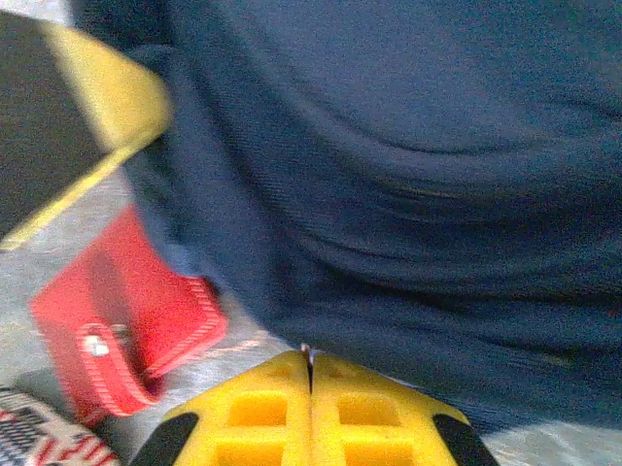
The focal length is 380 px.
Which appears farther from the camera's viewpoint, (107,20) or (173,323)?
(173,323)

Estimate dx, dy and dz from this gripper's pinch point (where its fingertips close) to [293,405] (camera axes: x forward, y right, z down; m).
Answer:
(-0.027, -0.004, -0.004)

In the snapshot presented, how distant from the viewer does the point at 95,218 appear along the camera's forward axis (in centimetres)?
21.3

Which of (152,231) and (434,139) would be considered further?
(152,231)

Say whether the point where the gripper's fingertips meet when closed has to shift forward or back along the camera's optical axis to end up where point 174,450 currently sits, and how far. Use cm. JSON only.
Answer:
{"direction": "back", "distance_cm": 4.0}

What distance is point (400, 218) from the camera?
0.089 metres

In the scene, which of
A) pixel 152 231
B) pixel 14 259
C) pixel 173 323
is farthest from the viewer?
pixel 14 259

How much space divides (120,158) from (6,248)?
0.034 metres

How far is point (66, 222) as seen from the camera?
0.226 m

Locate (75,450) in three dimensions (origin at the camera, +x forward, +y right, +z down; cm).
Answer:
(15.7, -10.0, 9.2)

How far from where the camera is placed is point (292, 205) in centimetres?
10.0

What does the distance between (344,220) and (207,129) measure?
0.048m

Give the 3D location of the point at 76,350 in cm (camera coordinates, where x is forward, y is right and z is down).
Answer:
(17.8, -11.3, 5.7)

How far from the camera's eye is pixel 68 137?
9.3 centimetres

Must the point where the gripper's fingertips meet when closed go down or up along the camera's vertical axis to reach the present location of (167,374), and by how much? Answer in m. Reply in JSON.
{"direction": "down", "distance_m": 0.030}

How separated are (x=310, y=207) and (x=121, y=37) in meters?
0.097

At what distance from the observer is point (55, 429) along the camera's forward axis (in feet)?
0.563

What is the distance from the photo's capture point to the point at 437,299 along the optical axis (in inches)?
3.46

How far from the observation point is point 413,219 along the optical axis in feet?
0.290

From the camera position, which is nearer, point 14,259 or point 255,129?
point 255,129

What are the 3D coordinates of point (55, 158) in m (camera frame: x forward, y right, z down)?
(0.091, -0.063, -0.017)

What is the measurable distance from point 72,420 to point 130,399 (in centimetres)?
5.1

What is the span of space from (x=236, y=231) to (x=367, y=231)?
3.4cm

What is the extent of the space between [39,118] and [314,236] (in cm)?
7.2

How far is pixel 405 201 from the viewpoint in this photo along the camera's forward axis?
86 mm

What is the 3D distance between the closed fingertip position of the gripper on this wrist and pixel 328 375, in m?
0.016

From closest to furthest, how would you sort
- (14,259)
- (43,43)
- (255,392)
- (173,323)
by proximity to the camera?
1. (255,392)
2. (43,43)
3. (173,323)
4. (14,259)
